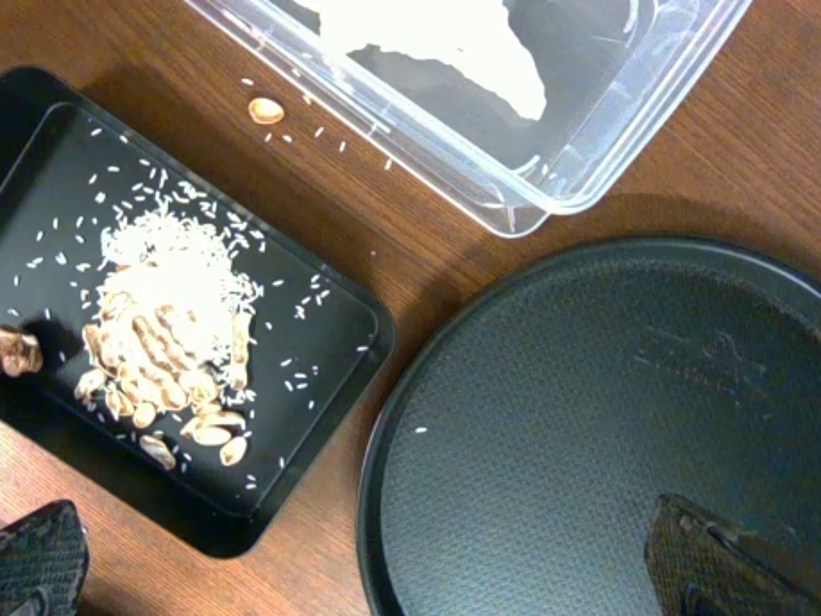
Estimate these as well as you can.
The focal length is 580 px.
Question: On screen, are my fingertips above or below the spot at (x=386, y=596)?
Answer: above

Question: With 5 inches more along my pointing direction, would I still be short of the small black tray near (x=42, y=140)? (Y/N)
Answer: Y

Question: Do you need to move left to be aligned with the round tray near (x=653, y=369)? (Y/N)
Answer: N

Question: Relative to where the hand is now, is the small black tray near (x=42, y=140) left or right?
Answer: left

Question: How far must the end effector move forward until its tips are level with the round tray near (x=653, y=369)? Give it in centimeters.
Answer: 25.5 centimeters

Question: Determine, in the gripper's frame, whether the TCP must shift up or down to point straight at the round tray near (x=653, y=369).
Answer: down

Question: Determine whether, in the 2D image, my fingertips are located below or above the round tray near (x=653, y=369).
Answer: below

